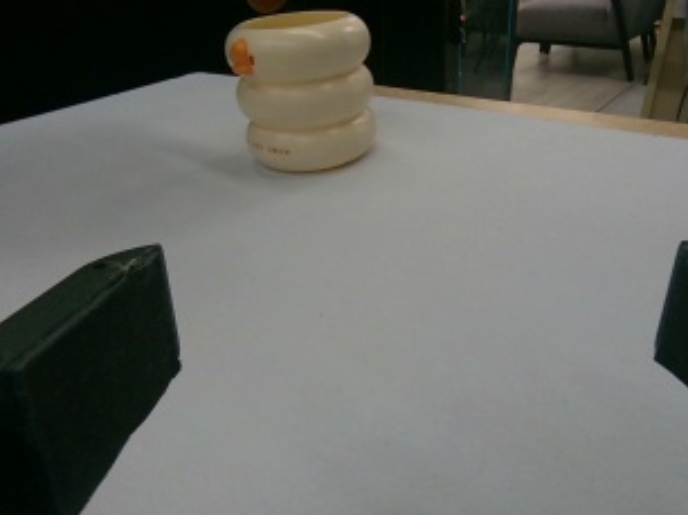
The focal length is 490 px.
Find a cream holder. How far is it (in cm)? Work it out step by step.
Pixel: (306, 91)
Opposite edges: (237, 95), (371, 88)
Size in the image = sqrt((371 - 237)^2 + (95 - 88)^2) = 134 px
Real size ≈ 9.7 cm
Distance = focal length * real size / size in the image = 490 * 9.7 / 134 = 35.5 cm
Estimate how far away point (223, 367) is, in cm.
20.7
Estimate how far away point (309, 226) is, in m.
0.30
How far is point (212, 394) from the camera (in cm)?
19.4
